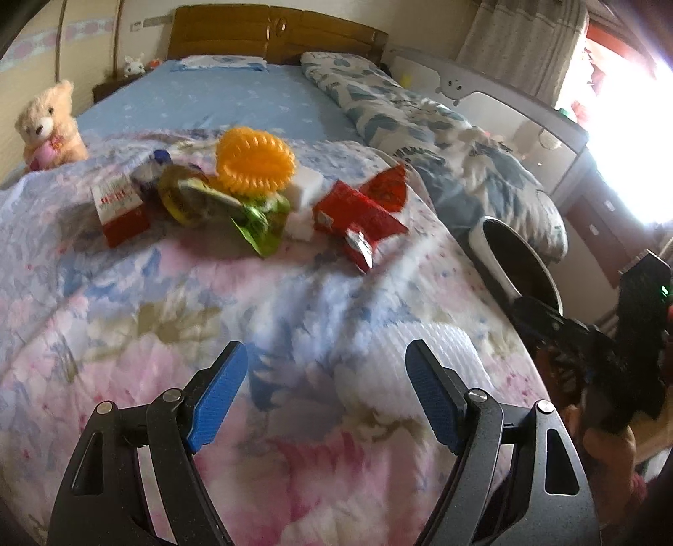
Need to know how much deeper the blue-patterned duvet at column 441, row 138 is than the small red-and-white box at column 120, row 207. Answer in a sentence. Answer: The blue-patterned duvet at column 441, row 138 is 39.3 cm farther back.
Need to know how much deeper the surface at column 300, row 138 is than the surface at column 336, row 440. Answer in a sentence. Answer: The surface at column 300, row 138 is 46.3 cm farther back.
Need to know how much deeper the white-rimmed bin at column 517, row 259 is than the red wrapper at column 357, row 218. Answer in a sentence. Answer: The white-rimmed bin at column 517, row 259 is 15.1 cm farther back.
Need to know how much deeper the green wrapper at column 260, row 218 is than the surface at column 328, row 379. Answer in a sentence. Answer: The green wrapper at column 260, row 218 is 4.6 cm farther back.
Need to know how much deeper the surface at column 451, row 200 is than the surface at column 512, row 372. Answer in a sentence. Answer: The surface at column 451, row 200 is 19.9 cm farther back.
